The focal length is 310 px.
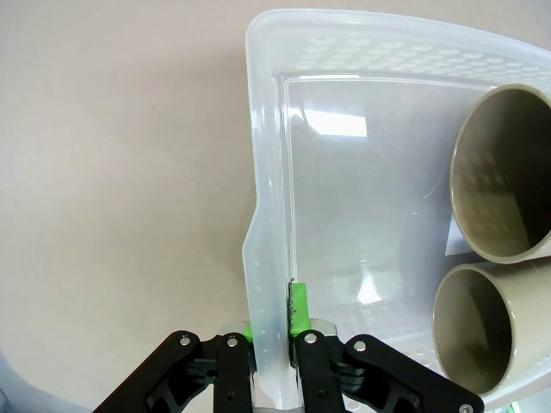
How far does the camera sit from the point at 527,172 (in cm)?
15.1

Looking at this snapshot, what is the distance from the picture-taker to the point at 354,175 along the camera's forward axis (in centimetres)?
18.5

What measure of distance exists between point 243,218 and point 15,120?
8.59 inches

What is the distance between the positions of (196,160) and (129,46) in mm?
93

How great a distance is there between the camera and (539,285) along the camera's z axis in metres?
0.124

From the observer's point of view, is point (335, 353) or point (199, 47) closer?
point (335, 353)

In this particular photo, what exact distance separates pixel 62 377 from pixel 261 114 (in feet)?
1.405

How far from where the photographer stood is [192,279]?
0.227 metres

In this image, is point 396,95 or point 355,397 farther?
point 396,95

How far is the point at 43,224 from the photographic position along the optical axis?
0.224 m

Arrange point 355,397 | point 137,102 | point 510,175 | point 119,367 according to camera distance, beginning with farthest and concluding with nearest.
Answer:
point 119,367, point 137,102, point 510,175, point 355,397

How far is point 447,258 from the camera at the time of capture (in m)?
0.207

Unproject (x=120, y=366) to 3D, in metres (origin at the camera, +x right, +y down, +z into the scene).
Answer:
(-0.164, 0.166, 0.274)

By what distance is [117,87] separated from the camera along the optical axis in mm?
182

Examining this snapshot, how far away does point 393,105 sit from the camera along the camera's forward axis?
16.5 centimetres

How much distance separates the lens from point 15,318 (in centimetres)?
27.5

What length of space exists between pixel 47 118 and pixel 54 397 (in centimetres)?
42.1

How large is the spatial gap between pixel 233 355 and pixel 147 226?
0.148 m

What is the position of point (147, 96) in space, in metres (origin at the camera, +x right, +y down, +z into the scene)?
(-0.084, -0.075, 0.184)

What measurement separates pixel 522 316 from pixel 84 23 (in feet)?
1.077

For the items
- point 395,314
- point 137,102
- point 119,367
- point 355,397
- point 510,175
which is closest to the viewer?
point 355,397

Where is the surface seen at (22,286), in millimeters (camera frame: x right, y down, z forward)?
(-275, 83, 253)

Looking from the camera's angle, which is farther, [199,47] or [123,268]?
[123,268]
